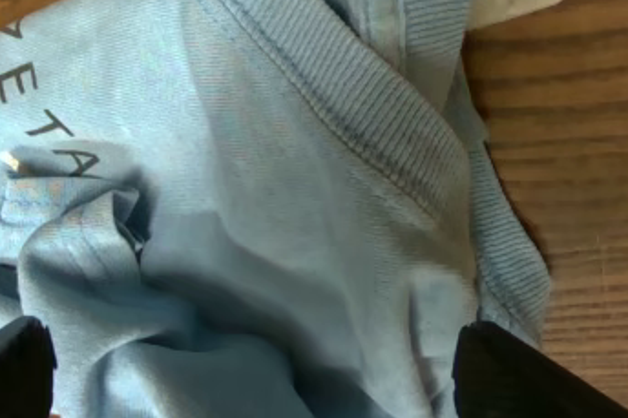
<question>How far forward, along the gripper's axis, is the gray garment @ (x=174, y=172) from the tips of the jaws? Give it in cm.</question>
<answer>7.4 centimetres forward.</answer>
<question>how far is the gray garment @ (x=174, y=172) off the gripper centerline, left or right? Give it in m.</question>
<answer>0.022 metres to the left, roughly.</answer>
